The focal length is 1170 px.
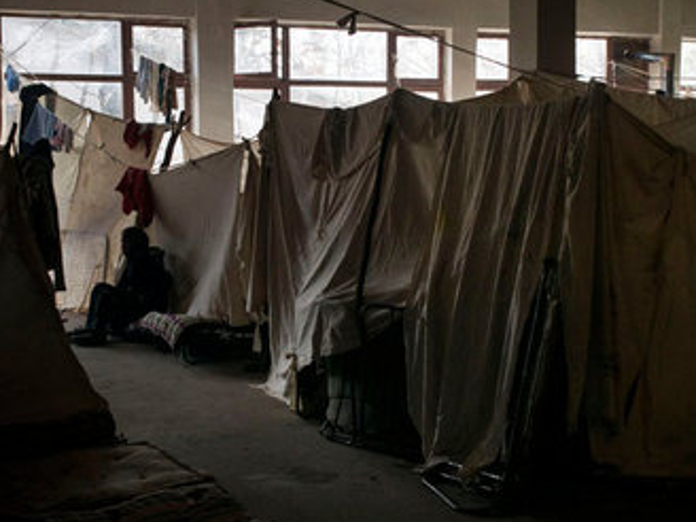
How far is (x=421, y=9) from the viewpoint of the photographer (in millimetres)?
11833

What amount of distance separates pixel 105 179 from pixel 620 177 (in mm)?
5700

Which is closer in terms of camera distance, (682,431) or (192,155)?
(682,431)

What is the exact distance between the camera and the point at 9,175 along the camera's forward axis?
14.4ft

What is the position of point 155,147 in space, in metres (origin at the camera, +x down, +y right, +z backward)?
(-0.93, -1.58, -9.59)

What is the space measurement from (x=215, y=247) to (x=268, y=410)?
6.93ft

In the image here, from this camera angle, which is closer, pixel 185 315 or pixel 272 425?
pixel 272 425

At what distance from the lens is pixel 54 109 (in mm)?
9522

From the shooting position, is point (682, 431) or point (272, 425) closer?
point (682, 431)

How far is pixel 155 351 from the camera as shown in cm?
840

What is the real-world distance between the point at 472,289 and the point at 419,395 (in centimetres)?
57

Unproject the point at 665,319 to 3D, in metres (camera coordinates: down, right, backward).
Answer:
(0.24, 1.33, -4.92)

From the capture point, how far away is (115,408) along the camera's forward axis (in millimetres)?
6523

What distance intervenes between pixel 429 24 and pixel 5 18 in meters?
4.19

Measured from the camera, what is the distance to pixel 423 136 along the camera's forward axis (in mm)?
5875

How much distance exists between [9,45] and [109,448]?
276 inches

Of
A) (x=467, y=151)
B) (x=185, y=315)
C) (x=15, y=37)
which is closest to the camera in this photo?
(x=467, y=151)

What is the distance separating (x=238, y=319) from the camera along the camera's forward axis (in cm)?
798

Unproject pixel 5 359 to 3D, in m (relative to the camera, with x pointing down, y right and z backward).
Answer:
(0.36, -1.27, -4.30)

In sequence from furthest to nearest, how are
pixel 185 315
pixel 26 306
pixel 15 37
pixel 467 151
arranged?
pixel 15 37 > pixel 185 315 > pixel 467 151 > pixel 26 306

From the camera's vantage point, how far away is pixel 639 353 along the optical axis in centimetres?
484

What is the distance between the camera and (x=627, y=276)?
4855mm

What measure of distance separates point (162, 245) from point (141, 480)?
5407 millimetres
